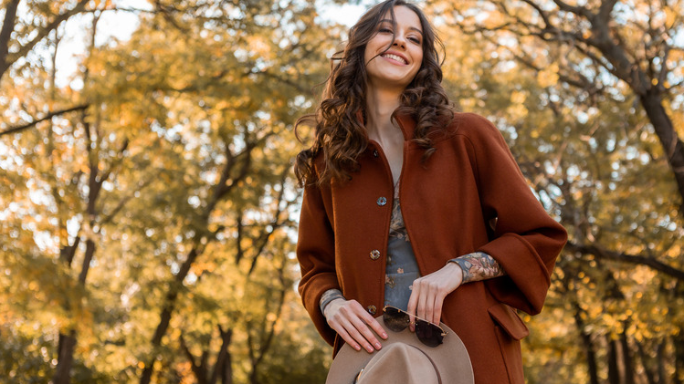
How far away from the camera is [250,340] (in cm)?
2275

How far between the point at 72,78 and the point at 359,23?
1417 centimetres

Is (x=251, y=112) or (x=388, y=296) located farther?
(x=251, y=112)

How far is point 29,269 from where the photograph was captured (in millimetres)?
8960

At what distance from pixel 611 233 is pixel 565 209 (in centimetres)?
249

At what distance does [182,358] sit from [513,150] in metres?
15.9

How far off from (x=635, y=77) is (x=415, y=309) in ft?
25.8

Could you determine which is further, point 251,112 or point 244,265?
point 244,265

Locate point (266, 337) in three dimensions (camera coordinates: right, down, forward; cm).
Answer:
(-235, 450, 2351)

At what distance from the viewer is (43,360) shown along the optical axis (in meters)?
14.6

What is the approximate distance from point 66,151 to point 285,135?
4811 mm

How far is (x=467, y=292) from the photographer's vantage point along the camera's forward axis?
84.9 inches

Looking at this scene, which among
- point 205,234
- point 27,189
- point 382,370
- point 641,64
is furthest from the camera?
point 205,234

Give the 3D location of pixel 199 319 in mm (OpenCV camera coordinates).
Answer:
(-2774, 2489, 14770)

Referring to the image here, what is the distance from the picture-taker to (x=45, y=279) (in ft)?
30.0

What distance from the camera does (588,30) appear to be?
10.6 m

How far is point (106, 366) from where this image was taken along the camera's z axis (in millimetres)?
14632

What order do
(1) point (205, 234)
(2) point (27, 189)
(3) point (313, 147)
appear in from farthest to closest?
(1) point (205, 234) → (2) point (27, 189) → (3) point (313, 147)

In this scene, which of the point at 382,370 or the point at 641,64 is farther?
the point at 641,64

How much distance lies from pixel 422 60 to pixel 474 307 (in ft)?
3.09

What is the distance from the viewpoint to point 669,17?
9.24 meters

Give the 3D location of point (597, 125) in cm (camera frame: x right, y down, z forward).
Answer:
(358, -93, 1067)

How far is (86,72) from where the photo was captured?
48.2ft
